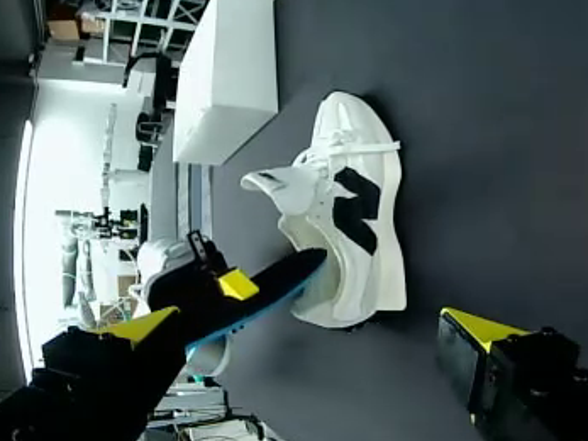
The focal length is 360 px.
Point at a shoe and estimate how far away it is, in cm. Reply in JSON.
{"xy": [332, 199], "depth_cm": 37.9}
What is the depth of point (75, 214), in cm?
151.3
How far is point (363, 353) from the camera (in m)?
0.439
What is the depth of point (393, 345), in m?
0.394
